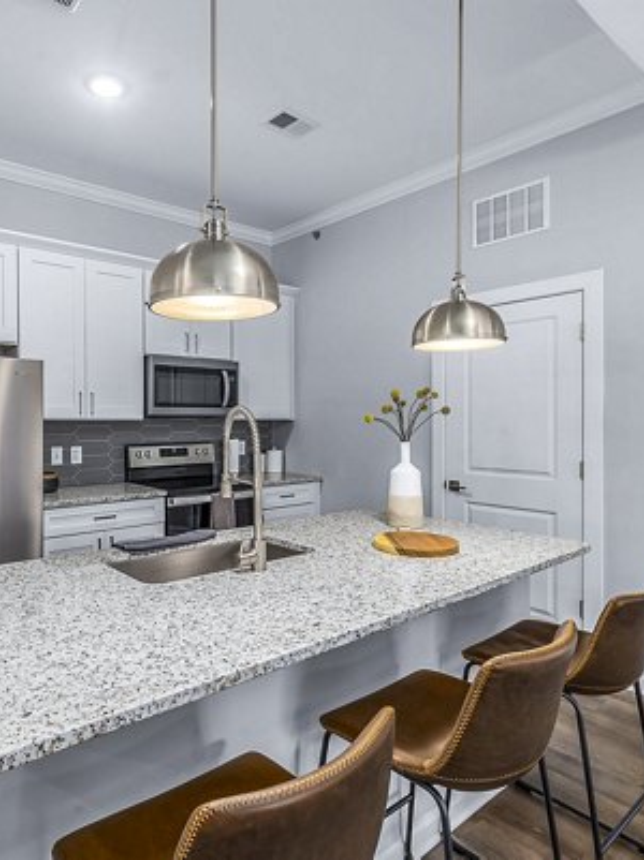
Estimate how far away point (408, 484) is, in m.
2.312
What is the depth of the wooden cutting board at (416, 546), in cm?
194.9
